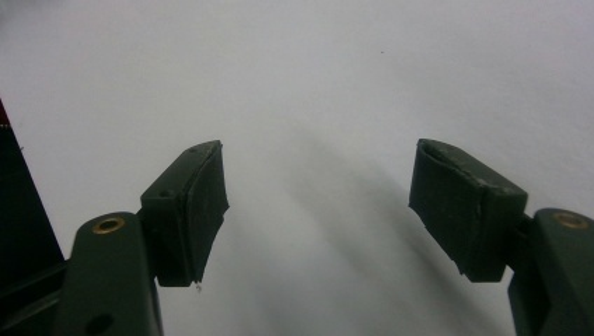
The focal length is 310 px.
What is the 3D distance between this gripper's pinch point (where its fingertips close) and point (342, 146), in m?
0.031

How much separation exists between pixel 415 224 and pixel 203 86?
130 millimetres

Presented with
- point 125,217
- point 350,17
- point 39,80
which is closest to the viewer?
point 125,217

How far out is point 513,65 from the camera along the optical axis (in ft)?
0.420

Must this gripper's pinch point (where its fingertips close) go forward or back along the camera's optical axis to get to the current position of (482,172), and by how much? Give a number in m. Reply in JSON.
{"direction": "back", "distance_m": 0.037}

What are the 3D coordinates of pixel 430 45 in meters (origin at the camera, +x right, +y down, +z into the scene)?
(0.063, -0.057, 0.142)

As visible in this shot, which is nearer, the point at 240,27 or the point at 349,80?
the point at 349,80

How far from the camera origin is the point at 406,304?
10.8 centimetres

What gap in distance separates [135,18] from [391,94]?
0.182 meters

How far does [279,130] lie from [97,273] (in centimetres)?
10.3

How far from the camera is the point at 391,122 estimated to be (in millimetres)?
134

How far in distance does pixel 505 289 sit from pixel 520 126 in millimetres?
62

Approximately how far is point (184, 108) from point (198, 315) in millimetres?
106

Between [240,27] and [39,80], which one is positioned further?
[39,80]

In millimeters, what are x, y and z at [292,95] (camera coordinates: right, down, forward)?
(-2, -36, 153)

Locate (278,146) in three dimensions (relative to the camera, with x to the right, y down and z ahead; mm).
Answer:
(-9, -10, 145)

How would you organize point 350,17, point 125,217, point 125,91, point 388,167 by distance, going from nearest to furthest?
point 125,217 < point 388,167 < point 350,17 < point 125,91

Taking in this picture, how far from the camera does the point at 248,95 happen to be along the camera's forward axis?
16.0 centimetres

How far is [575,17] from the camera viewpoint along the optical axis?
12.8cm

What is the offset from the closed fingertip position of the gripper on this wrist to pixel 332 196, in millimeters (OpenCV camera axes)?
(7, 6, 17)

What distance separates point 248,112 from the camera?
0.512 ft

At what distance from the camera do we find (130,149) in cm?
16.8

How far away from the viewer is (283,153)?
14.3cm

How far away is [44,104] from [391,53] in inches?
8.79

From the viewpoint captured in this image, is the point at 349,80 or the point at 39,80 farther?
the point at 39,80

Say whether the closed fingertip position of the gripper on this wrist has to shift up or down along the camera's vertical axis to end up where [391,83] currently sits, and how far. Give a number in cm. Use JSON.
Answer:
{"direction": "up", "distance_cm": 4.6}

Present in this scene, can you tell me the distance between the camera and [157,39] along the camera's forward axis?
194mm
